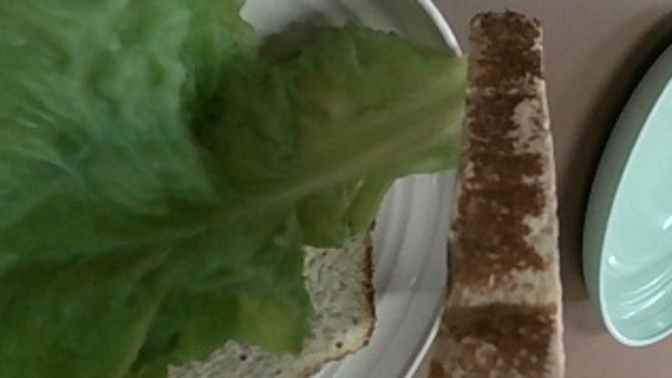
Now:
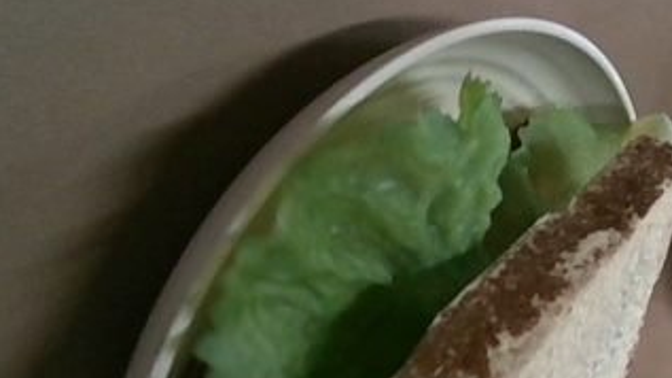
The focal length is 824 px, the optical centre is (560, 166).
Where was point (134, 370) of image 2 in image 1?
out of view
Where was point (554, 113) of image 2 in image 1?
[353, 34]
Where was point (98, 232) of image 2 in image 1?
out of view
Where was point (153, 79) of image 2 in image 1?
out of view
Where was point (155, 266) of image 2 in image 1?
out of view
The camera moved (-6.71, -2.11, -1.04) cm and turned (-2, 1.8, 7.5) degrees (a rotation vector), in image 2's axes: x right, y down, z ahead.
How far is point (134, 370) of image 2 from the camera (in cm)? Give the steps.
Match in image 1: out of view, so can't triangulate
Estimated depth ≈ 14.7 cm
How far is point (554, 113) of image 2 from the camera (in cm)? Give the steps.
Match in image 1: (353, 34)
Lens distortion: small
Corrected for the turn = (353, 34) rotated by (2, -1.8, -7.5) degrees = (306, 33)
Disparity in x = 306 - 554 = -248 px
Pixels from centre = 306 - 560 = -254 px
Depth = (focal length * move right - pixels from centre * move ahead) / disparity = (824 * (-6.71) - (-254) * (-1.04)) / (-248) = (-5529.04 - 264.16) / (-248) = -5793.2 / (-248) = 23.4 cm
